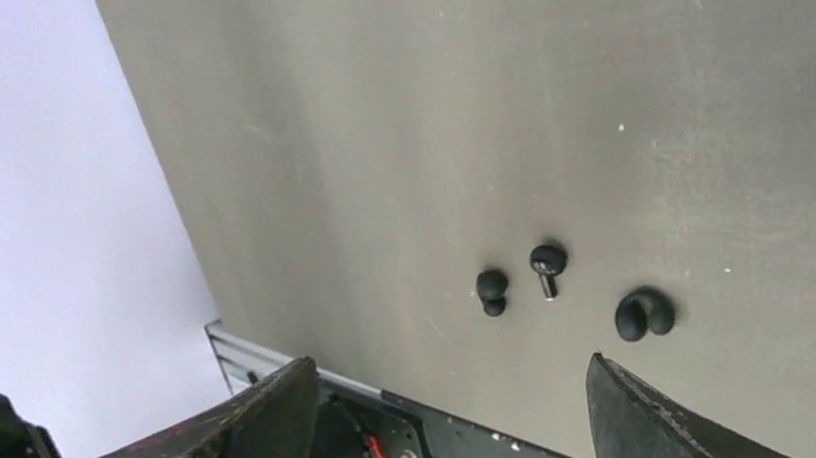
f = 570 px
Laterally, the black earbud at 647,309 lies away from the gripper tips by 8.7 centimeters right.
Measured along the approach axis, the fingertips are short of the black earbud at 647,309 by 8.2 centimeters.
